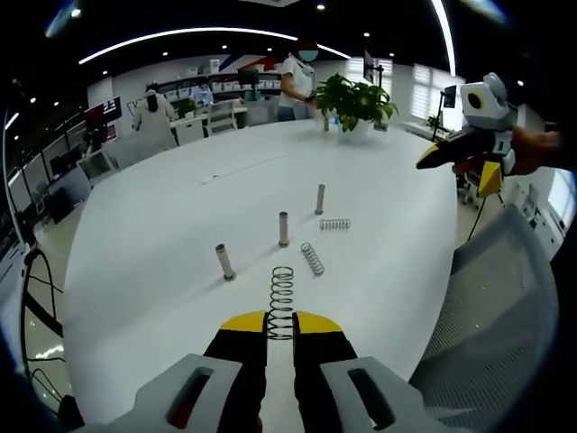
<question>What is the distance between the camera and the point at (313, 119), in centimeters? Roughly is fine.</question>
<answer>Maybe 141 centimeters.</answer>
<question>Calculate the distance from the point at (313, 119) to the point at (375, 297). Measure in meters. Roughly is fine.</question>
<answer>roughly 1.56 meters</answer>
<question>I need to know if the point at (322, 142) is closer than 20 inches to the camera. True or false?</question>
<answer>false</answer>
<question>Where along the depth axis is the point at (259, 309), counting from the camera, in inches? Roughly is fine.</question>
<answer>The depth is 8 inches.</answer>
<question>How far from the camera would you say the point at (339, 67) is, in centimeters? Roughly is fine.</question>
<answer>About 439 centimeters.</answer>
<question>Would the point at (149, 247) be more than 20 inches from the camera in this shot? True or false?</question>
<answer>false</answer>
